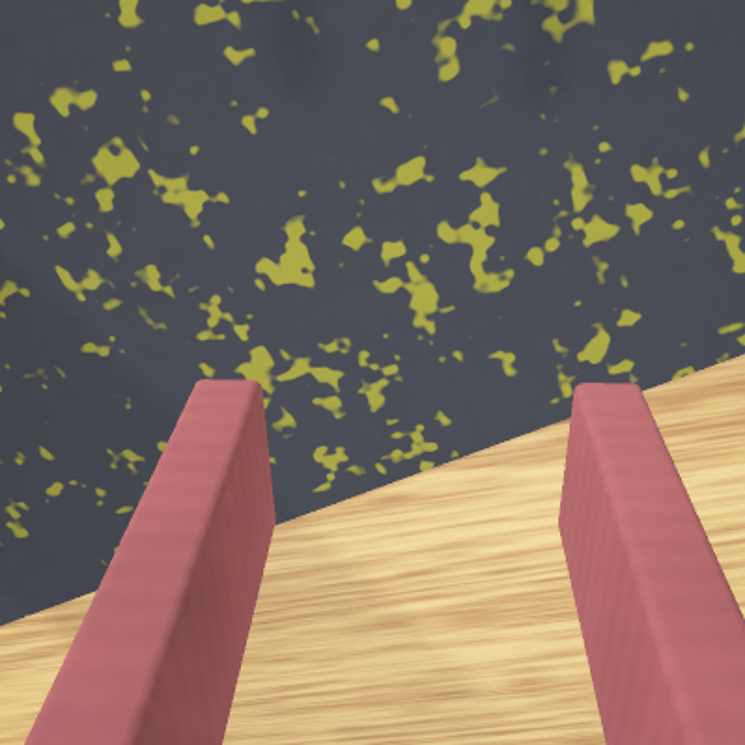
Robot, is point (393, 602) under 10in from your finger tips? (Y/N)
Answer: Y
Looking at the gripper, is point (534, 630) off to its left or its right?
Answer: right
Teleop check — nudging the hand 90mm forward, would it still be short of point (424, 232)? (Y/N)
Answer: N
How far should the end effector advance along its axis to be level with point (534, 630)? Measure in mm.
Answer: around 65mm
